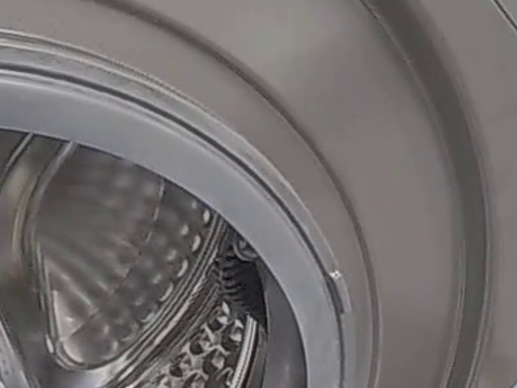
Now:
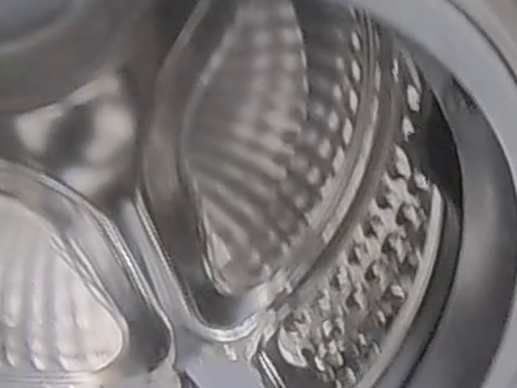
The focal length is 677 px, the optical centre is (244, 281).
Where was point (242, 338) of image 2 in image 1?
out of view
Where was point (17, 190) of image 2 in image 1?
out of view
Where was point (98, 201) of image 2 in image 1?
out of view
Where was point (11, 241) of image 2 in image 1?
out of view
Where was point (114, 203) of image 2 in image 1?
out of view
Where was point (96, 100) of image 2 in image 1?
out of view
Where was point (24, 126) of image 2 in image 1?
out of view
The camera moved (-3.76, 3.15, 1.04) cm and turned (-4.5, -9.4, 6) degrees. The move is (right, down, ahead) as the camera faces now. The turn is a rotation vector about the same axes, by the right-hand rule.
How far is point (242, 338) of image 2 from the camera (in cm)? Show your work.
In image 1: out of view, so can't triangulate
Depth by eye ≈ 60.1 cm
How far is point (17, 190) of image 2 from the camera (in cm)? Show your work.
In image 1: out of view, so can't triangulate
Depth by eye ≈ 49.2 cm
